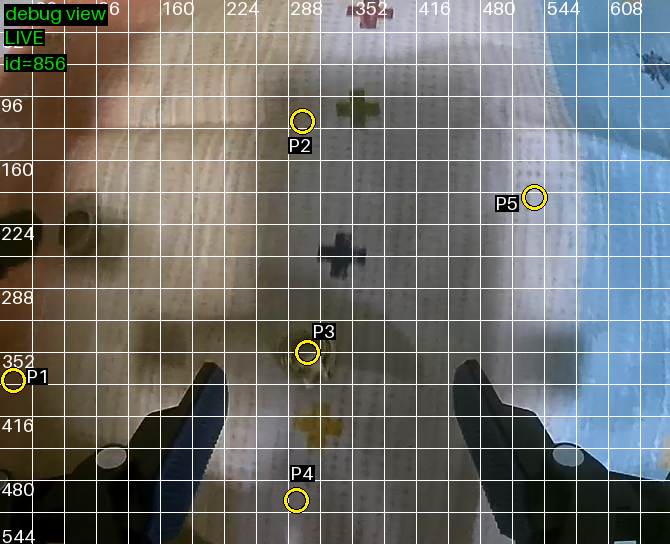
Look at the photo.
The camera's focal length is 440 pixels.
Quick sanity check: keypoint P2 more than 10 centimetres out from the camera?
Yep.

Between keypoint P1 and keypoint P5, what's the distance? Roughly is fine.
That's roughly 22 centimetres.

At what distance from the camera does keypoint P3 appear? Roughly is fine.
Depth: 14 centimetres.

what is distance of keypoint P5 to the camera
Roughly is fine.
Maybe 14 centimetres.

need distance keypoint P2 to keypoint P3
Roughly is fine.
It comes to 9 centimetres.

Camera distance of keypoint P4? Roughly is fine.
The camera is 13 centimetres from keypoint P4.

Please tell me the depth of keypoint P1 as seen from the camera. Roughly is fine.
14 centimetres from the camera.

